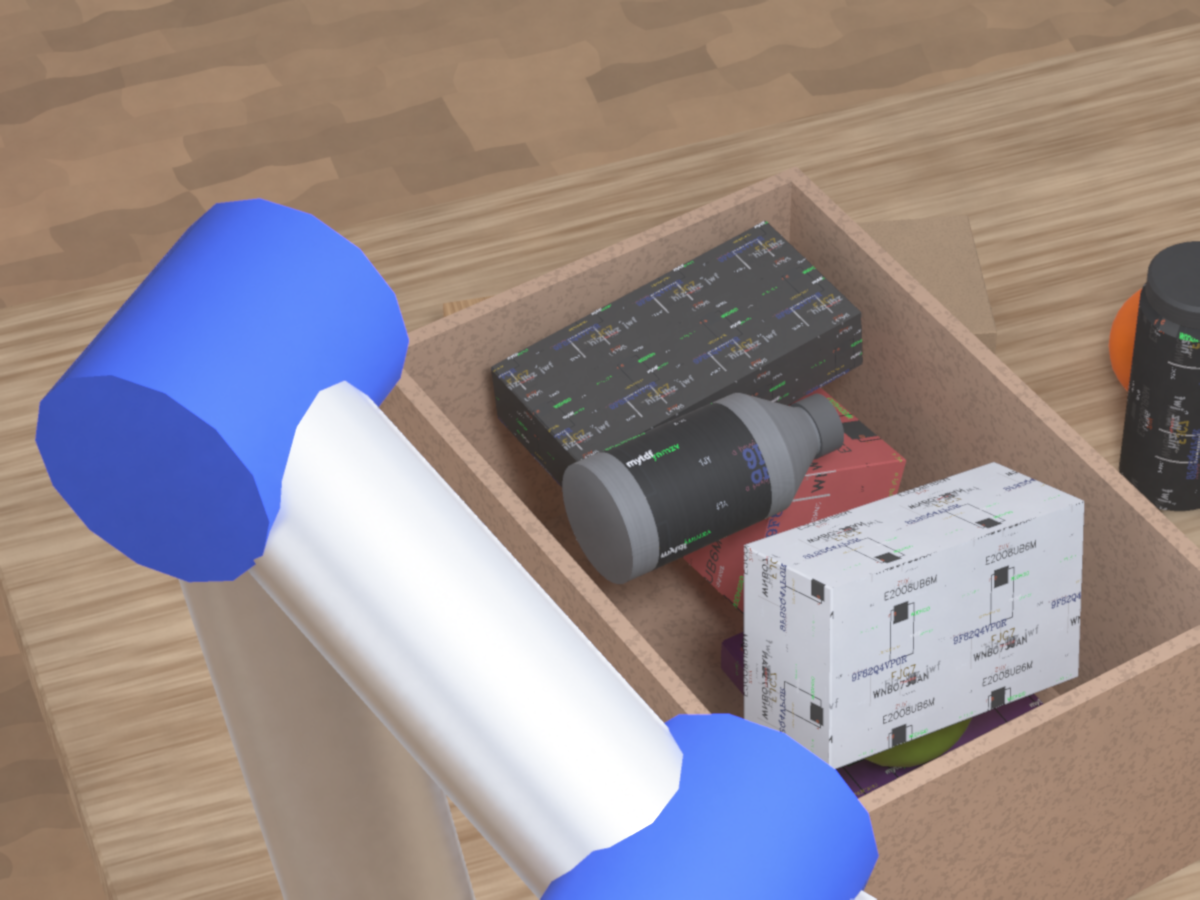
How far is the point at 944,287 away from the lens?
6.960 feet

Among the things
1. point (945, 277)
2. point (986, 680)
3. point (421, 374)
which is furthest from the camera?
point (945, 277)

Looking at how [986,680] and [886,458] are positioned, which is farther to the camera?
[886,458]

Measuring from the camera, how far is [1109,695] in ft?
5.86

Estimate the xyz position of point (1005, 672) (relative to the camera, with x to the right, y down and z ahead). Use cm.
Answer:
(19.1, 10.5, 184.4)

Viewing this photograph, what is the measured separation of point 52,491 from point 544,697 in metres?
0.85

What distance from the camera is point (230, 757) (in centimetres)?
198.3

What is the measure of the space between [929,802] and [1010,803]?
0.188 ft

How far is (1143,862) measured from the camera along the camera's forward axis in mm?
1900

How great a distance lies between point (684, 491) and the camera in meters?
1.87

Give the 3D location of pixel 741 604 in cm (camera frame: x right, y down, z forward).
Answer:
(7.2, 7.8, 198.3)

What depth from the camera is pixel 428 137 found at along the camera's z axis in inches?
142.55

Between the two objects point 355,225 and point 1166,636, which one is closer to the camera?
point 1166,636

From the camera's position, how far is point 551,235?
2.27 metres

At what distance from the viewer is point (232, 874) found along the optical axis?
1929mm

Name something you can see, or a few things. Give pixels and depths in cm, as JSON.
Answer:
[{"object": "bottle", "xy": [694, 480], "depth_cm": 187.6}]

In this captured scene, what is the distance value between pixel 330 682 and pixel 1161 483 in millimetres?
775

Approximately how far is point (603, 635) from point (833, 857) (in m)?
0.51
